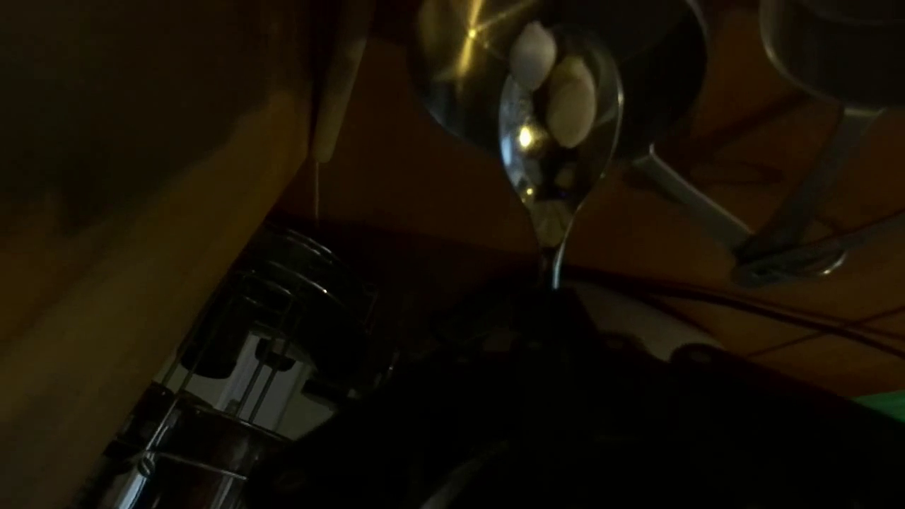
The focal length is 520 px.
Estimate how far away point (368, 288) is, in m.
0.408
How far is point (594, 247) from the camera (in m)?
0.297
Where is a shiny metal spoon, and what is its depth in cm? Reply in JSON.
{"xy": [554, 174], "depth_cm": 14.8}
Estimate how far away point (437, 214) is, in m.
0.320
